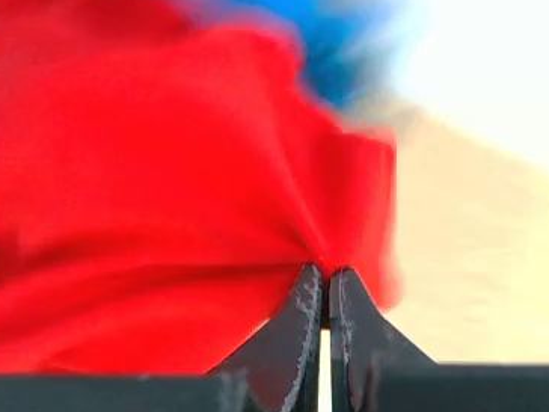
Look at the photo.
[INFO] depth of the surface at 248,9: 43.2 centimeters.
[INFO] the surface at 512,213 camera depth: 52.1 centimeters.
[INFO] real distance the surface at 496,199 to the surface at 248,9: 27.4 centimeters.
